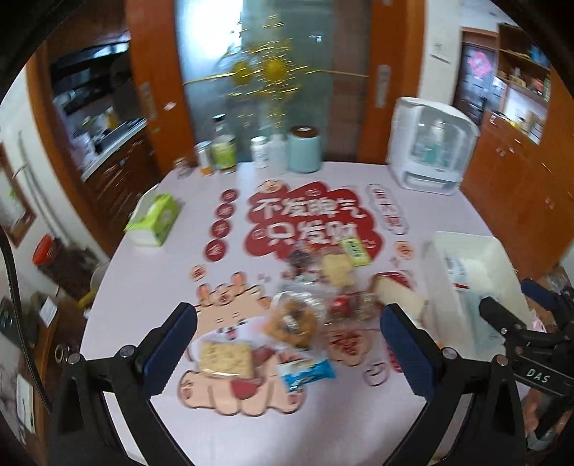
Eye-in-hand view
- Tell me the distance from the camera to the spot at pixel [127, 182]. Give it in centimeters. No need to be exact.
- approximately 128 cm
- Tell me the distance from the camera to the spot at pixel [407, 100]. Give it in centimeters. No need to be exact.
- approximately 45 cm
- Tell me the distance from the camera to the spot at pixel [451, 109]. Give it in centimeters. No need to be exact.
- approximately 43 cm
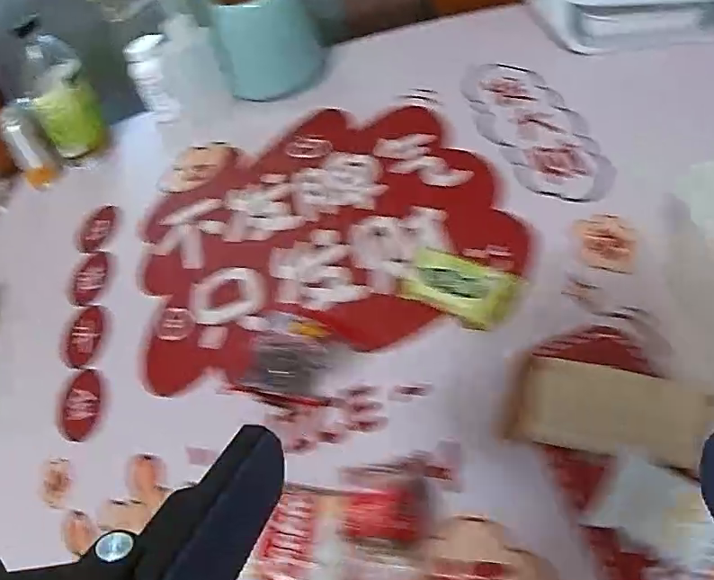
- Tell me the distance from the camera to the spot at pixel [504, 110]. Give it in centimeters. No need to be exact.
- approximately 50 cm
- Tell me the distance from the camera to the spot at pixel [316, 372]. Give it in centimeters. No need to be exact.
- approximately 37 cm
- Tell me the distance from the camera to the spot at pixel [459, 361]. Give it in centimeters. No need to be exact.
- approximately 35 cm
